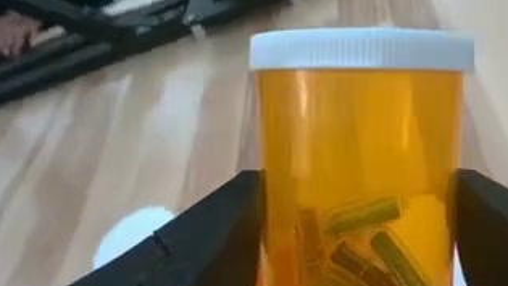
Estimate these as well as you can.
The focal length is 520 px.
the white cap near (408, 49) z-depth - 3.4 inches
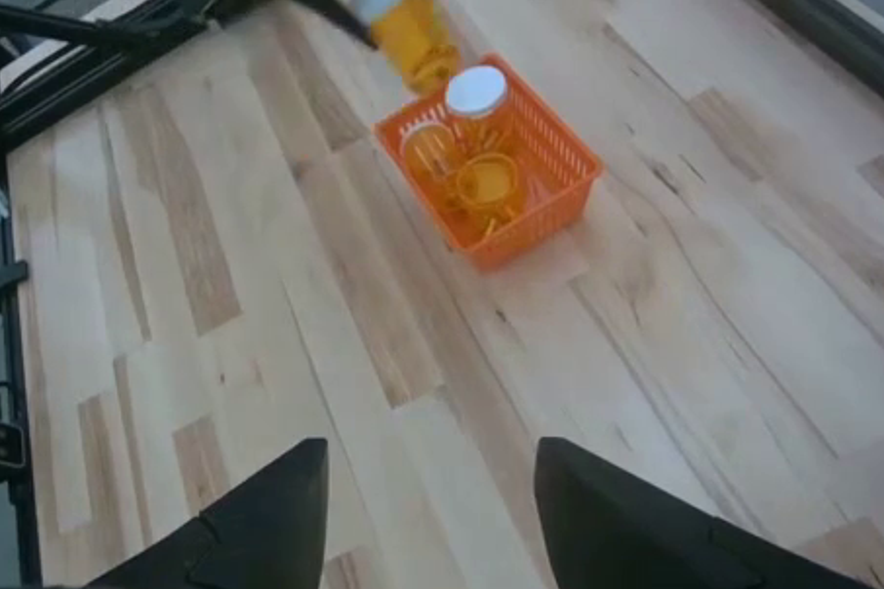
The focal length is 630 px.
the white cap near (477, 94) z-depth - 18.2 inches
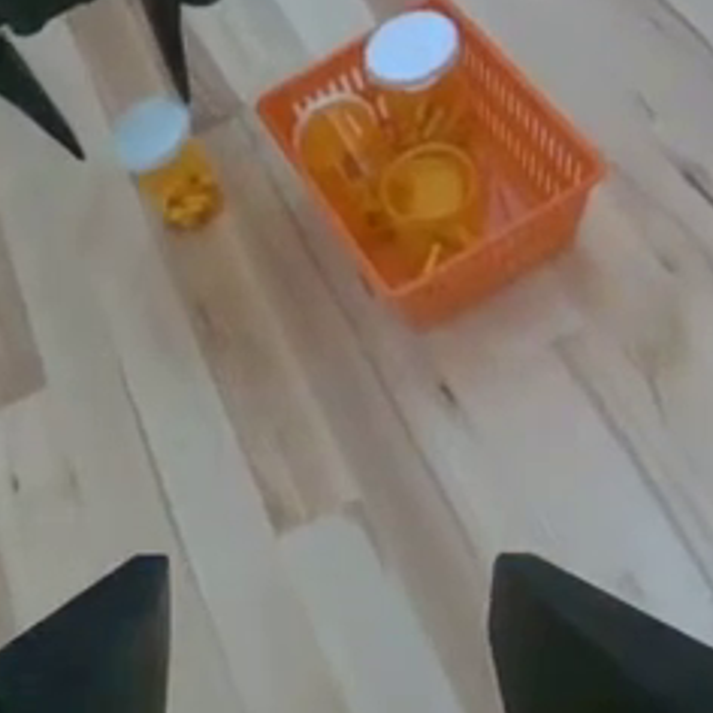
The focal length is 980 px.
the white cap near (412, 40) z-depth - 18.6 inches
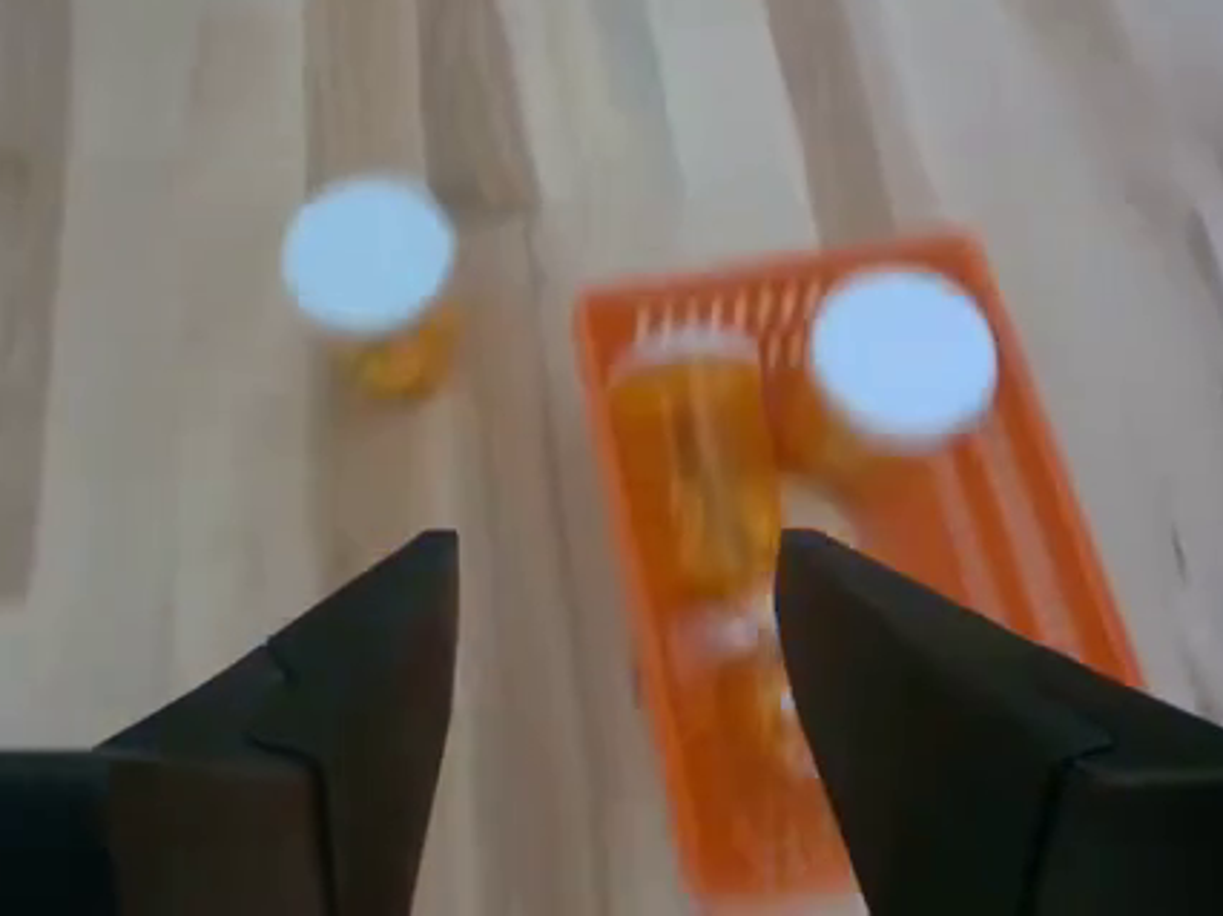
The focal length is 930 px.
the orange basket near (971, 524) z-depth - 10.1 inches
